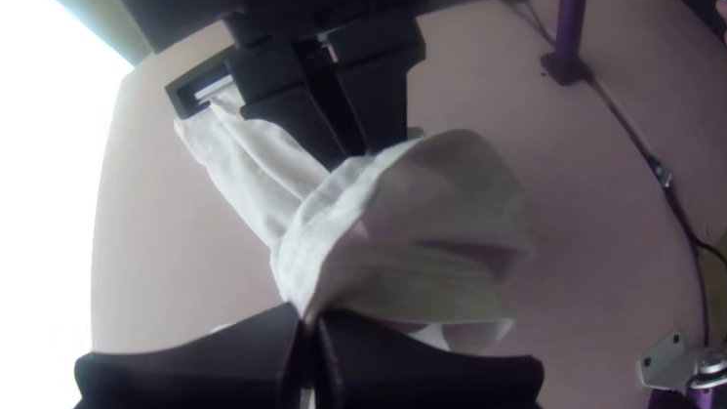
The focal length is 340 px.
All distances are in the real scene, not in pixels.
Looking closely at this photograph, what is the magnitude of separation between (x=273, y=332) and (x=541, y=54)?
0.405m

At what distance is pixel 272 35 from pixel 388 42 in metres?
0.041

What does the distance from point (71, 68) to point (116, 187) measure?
54.5 centimetres

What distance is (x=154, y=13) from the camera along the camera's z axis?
0.060m

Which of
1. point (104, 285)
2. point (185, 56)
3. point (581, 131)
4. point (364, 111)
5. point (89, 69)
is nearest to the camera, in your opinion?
point (364, 111)

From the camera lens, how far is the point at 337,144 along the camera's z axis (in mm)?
133

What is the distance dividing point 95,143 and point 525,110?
0.833 meters

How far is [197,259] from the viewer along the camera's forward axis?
0.358 metres

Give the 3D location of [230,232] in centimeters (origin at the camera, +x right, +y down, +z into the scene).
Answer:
(-14.9, 3.2, 35.8)

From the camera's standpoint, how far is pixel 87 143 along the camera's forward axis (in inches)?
24.40

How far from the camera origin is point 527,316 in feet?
0.785

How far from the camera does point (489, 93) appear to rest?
0.329 meters

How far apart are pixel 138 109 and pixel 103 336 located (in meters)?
0.458

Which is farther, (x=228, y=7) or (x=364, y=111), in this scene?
(x=364, y=111)

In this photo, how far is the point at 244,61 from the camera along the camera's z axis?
11.3 centimetres

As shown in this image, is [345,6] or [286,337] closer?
[286,337]

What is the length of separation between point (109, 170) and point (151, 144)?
13.5cm

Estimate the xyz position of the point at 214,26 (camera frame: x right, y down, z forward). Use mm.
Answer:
(-298, -382, 589)

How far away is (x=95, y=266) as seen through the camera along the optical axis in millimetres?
423

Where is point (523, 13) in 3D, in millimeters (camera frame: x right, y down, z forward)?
(223, -251, 360)

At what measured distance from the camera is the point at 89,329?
0.376 m

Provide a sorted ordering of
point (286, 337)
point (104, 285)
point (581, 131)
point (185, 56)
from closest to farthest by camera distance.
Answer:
point (286, 337)
point (581, 131)
point (104, 285)
point (185, 56)

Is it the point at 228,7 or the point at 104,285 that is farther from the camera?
the point at 104,285
